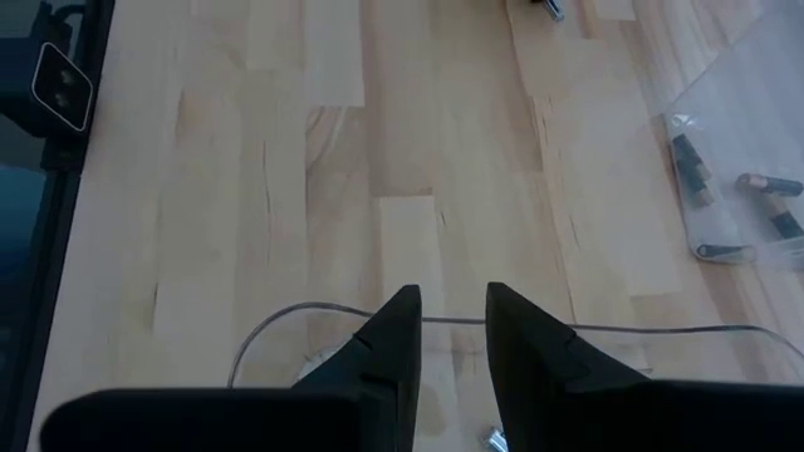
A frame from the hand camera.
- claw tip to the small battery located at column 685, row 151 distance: 334 mm.
